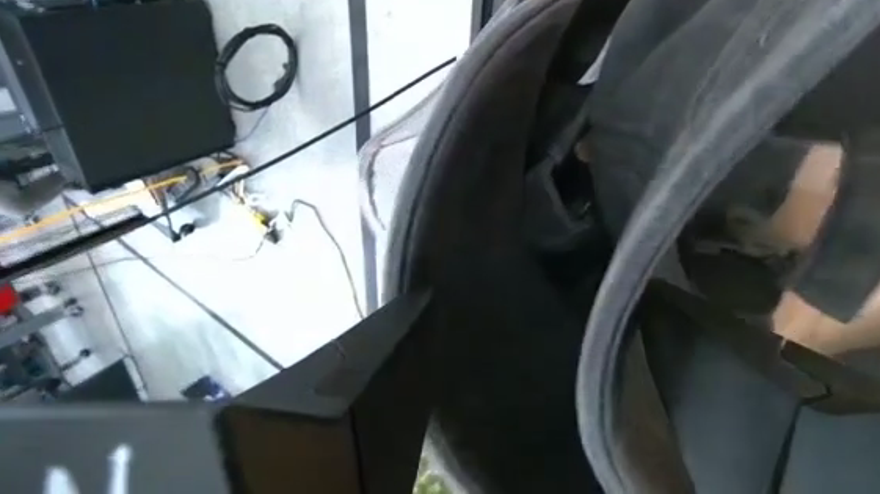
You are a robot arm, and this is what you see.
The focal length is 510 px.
Q: Give the distance from the end effector fingertips to the dark grey hat located at (620, 322).
(A) 2.9 cm
(B) 7.7 cm
(C) 12.6 cm
(D) 4.8 cm
A: (A) 2.9 cm
